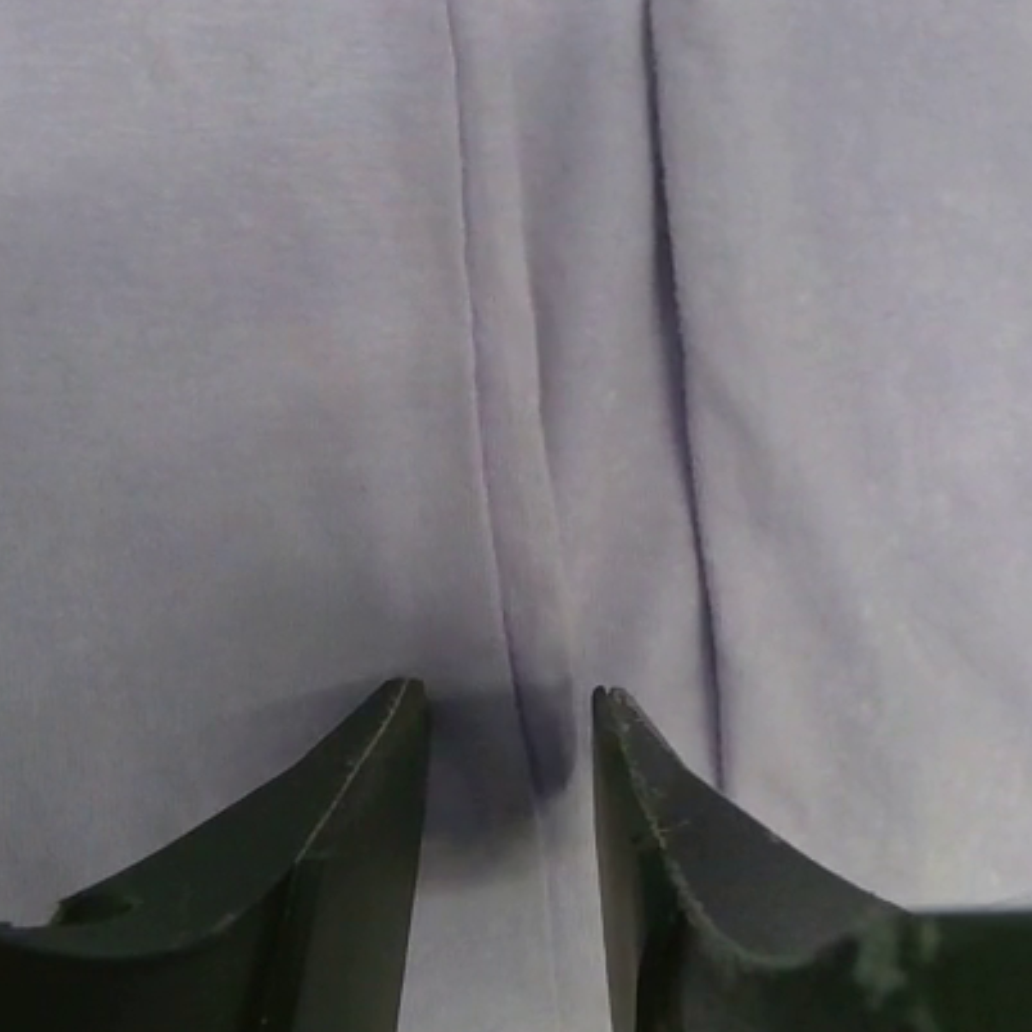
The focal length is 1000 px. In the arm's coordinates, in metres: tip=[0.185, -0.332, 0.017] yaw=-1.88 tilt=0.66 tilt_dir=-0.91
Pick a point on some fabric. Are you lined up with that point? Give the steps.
Fabric: pixel (255, 314)
Going straight down, the gripper lands at: (488, 684)
Error right in the picture ~ -0.031 m
Error up in the picture ~ 0.057 m
Picture right, in the arm's axes = (cos(yaw), sin(yaw)) = (cos(-1.88), sin(-1.88)) = (-0.304, -0.953)
Picture up, in the arm's axes = (-sin(yaw), cos(yaw)) = (0.953, -0.304)
Move = error right * picture right + error up * picture up = -0.031 * (-0.304, -0.953) + 0.057 * (0.953, -0.304) = (0.064, 0.012) m
New position = tip + move = (0.185, -0.332) + (0.064, 0.012) = (0.249, -0.320) m
Distance to move = sqrt(0.064**2 + 0.012**2) = 0.065 m
Lined up (within 0.02 m)? 0.065 >= 0.02, so no
